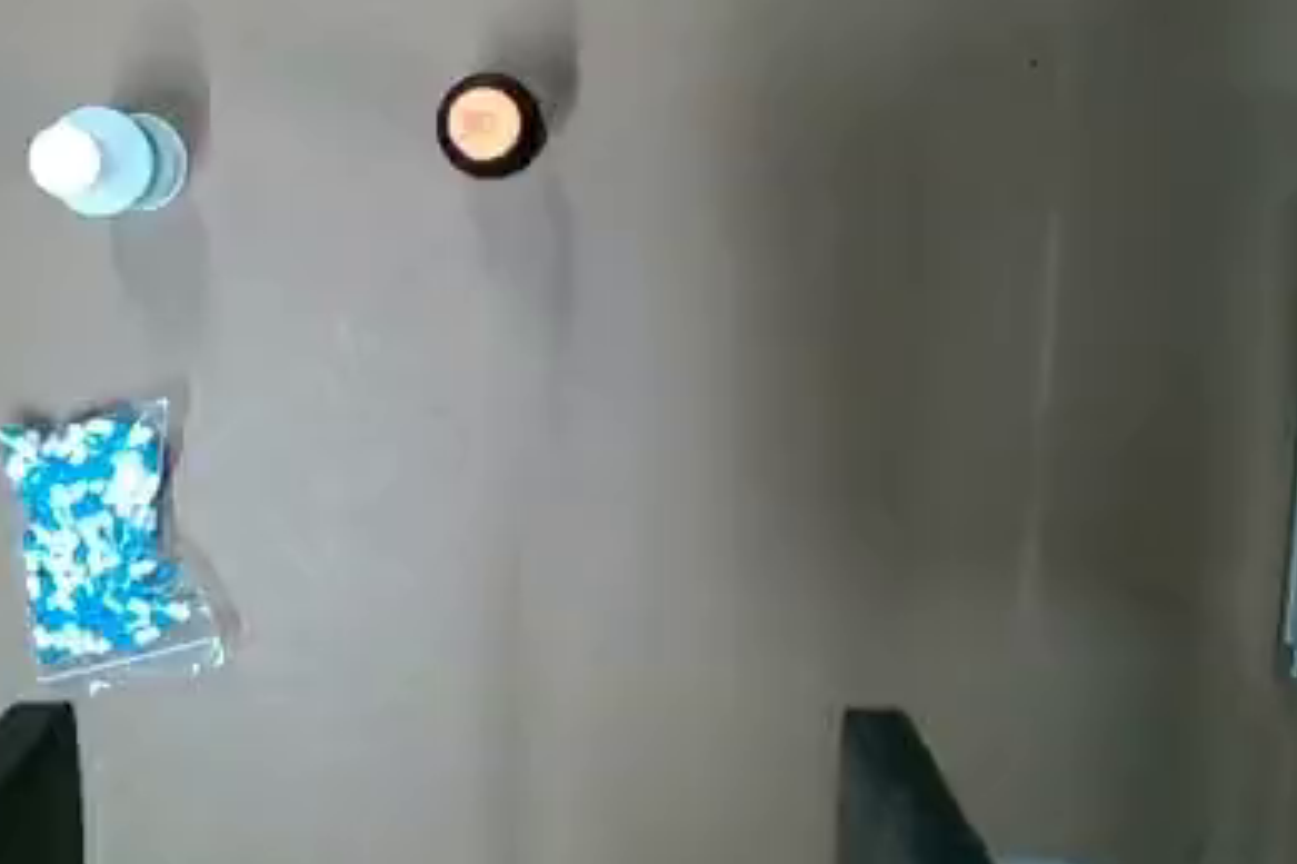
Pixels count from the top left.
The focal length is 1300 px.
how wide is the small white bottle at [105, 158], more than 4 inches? no
